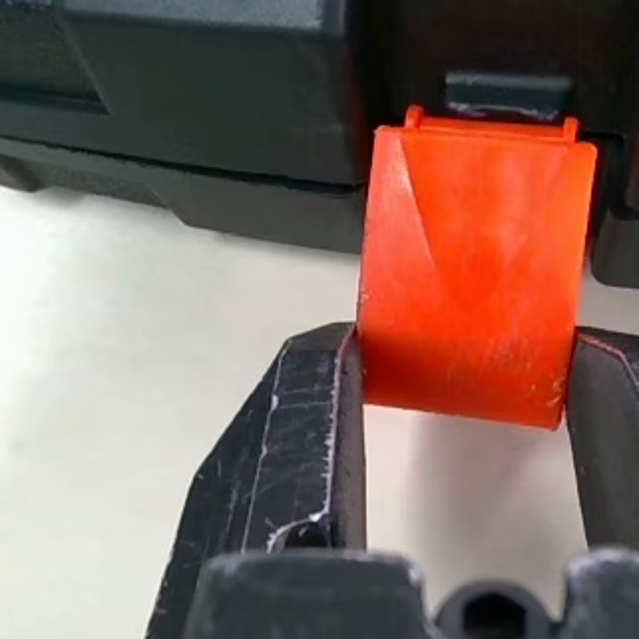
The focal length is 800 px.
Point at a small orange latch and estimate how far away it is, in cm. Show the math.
Location: (476, 231)
Edge pixels: (454, 413), (488, 123)
Size in the image = √((488 - 454)² + (413 - 123)²) = 292 px
Physical size ≈ 3.6 cm
Depth = focal length × physical size / size in the image = 800 × 3.6 / 292 = 9.9 cm
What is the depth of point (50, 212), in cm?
17.6
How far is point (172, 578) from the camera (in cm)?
6.1
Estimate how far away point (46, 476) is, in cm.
14.8
